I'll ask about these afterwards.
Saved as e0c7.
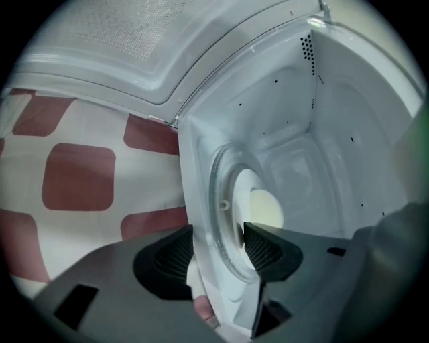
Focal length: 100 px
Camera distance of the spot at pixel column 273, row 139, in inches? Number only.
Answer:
9.8
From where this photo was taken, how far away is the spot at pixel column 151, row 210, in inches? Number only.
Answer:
3.9
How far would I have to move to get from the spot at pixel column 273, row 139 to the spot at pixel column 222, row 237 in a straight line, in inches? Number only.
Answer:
10.6
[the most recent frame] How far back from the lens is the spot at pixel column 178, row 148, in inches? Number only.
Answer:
6.0
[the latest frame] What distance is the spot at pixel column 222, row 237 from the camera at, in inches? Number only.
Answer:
3.6
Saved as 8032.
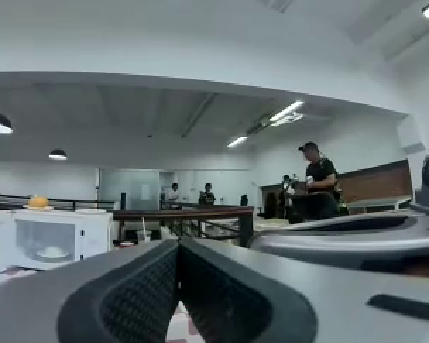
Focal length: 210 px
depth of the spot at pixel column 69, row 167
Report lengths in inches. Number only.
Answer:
191.8
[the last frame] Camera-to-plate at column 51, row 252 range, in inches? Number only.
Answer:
31.0
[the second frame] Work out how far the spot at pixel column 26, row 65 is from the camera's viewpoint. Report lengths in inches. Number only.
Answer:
50.0
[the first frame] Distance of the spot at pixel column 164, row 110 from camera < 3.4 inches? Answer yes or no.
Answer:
No.
